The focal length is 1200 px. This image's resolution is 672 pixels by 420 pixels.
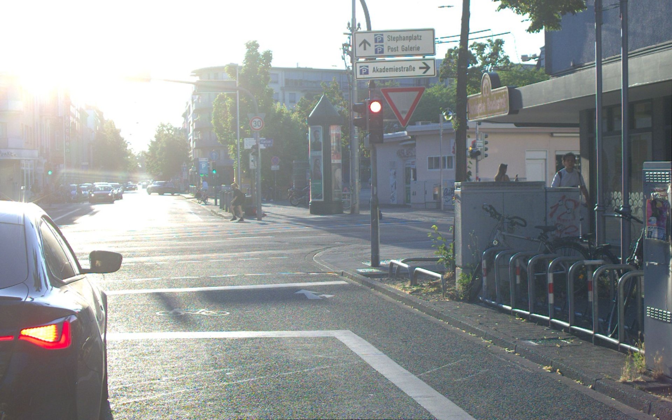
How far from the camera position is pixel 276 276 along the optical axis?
2150cm

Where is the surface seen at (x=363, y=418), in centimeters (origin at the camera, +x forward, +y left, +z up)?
(800, -20, -141)

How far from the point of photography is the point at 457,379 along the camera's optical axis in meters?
9.66

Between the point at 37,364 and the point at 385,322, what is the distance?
30.2 ft

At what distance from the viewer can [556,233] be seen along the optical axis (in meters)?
15.2

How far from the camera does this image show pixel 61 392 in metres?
4.72

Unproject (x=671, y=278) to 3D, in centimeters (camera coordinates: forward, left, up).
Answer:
(904, -254, -55)

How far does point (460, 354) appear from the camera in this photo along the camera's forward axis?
1108 centimetres

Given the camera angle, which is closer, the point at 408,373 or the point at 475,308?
the point at 408,373

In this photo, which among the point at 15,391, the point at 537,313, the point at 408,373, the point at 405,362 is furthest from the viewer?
the point at 537,313

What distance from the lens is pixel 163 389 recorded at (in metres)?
9.12

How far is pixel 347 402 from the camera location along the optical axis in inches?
339

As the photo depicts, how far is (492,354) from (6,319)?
709 cm

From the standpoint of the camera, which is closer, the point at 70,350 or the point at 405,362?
the point at 70,350

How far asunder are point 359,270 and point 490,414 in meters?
13.0

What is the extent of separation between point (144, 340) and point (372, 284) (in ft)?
24.5

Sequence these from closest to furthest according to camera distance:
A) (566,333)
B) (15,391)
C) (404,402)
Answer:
(15,391)
(404,402)
(566,333)

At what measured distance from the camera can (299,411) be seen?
821 centimetres

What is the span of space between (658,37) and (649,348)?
11194 millimetres

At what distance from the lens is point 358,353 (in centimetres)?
1114

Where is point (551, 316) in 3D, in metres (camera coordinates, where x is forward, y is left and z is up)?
(13.44, -2.44, -1.24)

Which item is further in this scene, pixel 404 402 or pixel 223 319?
pixel 223 319

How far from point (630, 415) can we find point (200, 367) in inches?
148
